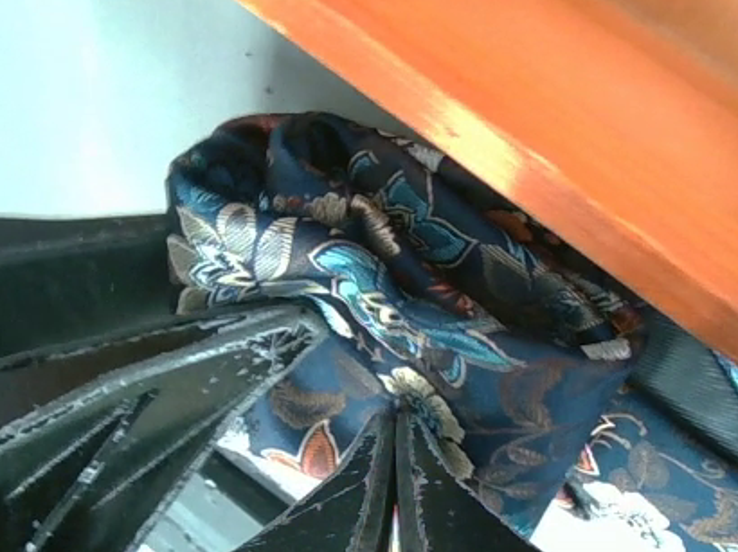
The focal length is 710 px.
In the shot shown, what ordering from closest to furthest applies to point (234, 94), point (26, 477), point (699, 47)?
point (699, 47), point (26, 477), point (234, 94)

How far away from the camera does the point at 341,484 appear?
101 millimetres

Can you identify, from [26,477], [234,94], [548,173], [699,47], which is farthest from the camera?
[234,94]

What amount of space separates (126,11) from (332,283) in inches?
3.84

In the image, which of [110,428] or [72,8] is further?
[72,8]

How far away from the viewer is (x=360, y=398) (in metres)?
0.14

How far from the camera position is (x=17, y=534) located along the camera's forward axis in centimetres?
12.8

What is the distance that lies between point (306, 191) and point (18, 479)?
0.232 feet

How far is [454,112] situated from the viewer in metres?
0.08

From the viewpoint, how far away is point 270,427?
0.15 metres

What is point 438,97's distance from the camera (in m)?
0.08

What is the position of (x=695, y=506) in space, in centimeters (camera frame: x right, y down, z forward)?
(6.7, 4.7, 13.7)

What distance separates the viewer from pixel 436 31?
0.09 meters

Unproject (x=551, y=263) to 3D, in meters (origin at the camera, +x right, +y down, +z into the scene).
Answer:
(0.033, -0.002, 0.126)

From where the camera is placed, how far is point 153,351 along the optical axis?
0.12 m

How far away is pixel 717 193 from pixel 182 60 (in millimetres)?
132

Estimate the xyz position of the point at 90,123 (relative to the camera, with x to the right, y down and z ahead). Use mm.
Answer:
(-80, -44, 212)

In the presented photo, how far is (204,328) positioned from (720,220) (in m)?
0.09

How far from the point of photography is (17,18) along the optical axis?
20.5cm

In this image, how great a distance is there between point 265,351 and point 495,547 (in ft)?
0.23

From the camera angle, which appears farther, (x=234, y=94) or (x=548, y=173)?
(x=234, y=94)

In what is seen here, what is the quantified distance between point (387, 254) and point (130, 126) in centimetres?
10.9
